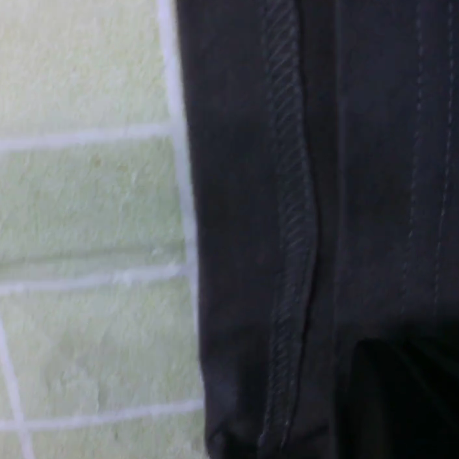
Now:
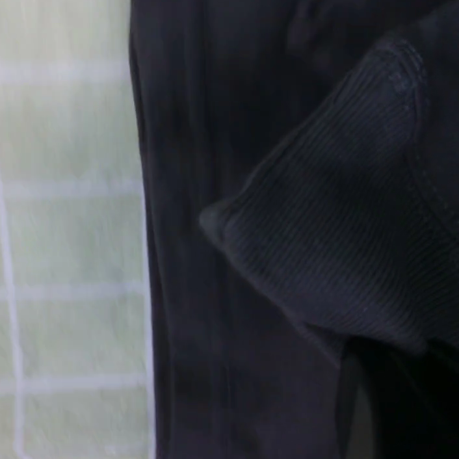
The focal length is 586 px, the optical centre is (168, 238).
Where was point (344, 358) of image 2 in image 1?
on the gripper
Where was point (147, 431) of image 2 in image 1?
[175, 214]
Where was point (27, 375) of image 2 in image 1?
out of view
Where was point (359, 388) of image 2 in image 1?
on the gripper
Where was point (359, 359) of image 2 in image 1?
on the gripper
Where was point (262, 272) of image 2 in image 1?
moved
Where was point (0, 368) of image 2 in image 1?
out of view
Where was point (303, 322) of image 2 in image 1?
moved
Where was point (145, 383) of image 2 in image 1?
[167, 116]
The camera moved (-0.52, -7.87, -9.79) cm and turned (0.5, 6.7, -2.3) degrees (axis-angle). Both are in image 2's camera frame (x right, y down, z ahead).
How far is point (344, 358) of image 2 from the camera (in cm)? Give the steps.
Same point in image 1: it moves with the camera, so can't triangulate
Estimated depth: about 11.4 cm
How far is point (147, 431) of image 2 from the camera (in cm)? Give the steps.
Same point in image 1: (175, 214)
Lens distortion: small
Without the rotation = (175, 214) rotated by (-0.5, -6.7, 2.3) degrees = (107, 218)
Parallax in y = 218 - 431 = -213 px
Pixels from centre = 218 - 238 = -20 px
Depth = (focal length * move down - pixels from centre * move ahead) / parallax = (586 * (-7.87) - (-20) * (-9.79)) / (-213) = (-4611.82 - 195.8) / (-213) = -4807.62 / (-213) = 22.6 cm
